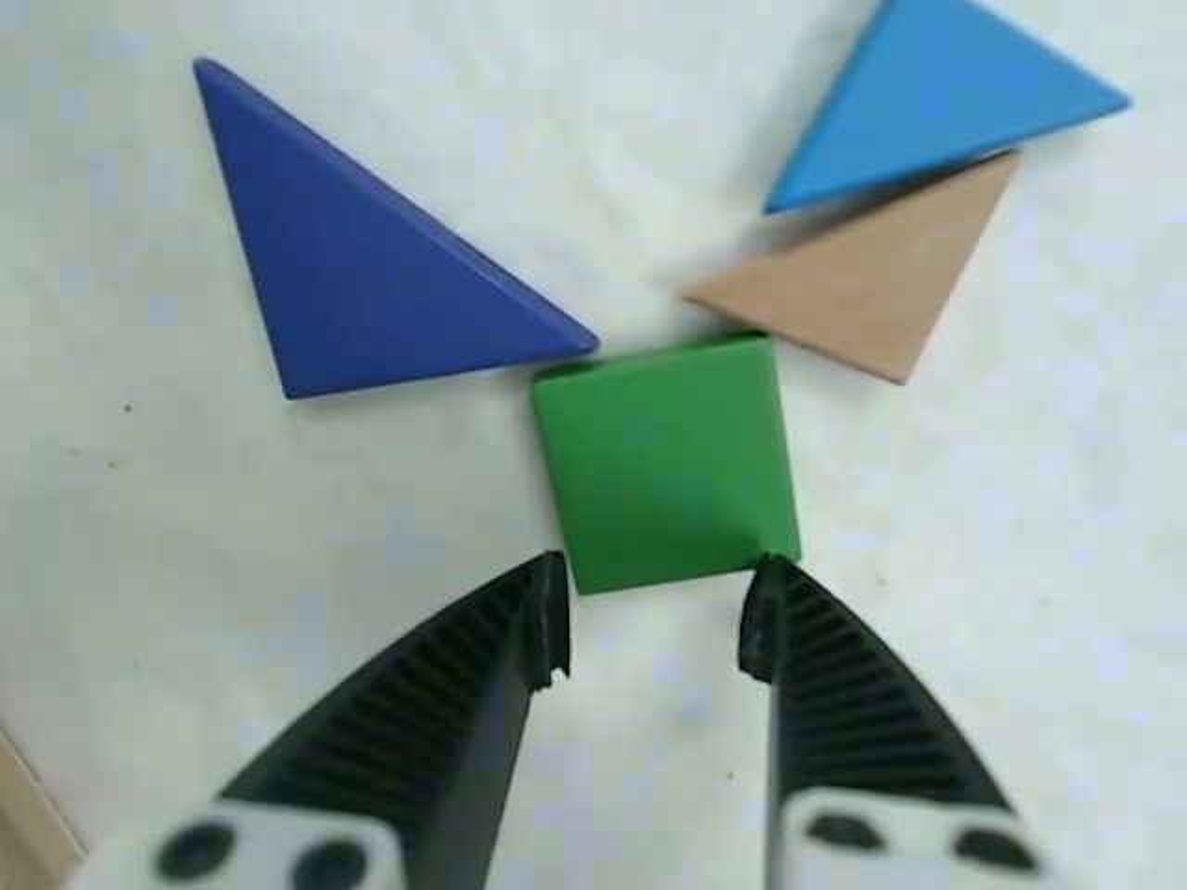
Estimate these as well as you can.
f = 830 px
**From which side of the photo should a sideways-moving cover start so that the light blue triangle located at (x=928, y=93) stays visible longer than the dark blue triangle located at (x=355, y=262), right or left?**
left

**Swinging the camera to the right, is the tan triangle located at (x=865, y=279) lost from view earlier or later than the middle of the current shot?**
later

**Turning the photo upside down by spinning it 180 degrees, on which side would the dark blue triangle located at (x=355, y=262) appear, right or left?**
right

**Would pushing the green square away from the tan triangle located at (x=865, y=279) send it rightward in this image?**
no

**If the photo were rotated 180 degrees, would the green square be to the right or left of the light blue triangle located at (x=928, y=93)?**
right

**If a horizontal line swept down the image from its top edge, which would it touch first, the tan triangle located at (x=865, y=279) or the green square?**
the tan triangle

